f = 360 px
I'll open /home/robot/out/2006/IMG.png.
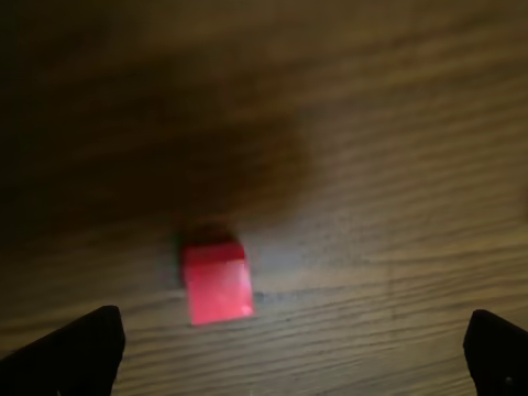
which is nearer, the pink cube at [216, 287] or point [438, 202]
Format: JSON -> {"value": "pink cube at [216, 287]"}
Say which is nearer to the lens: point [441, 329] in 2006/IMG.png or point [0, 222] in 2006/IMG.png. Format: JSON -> {"value": "point [0, 222] in 2006/IMG.png"}
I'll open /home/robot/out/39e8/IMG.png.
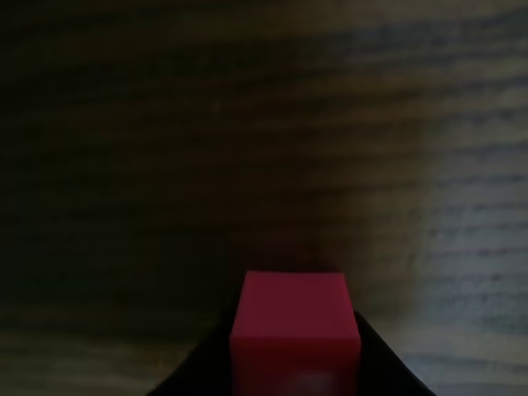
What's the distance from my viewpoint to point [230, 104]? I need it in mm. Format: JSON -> {"value_mm": 86}
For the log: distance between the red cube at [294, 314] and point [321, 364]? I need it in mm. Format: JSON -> {"value_mm": 12}
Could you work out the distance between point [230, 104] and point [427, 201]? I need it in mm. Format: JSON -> {"value_mm": 56}
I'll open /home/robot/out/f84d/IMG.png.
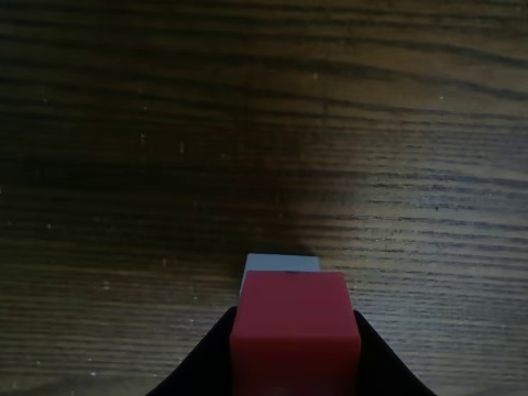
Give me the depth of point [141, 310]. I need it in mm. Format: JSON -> {"value_mm": 140}
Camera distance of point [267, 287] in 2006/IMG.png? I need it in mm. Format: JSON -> {"value_mm": 180}
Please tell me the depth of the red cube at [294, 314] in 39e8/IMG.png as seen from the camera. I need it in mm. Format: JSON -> {"value_mm": 79}
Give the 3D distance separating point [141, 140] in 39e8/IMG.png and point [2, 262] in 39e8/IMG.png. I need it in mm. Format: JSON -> {"value_mm": 54}
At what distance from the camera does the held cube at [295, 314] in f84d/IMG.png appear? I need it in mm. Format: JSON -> {"value_mm": 79}
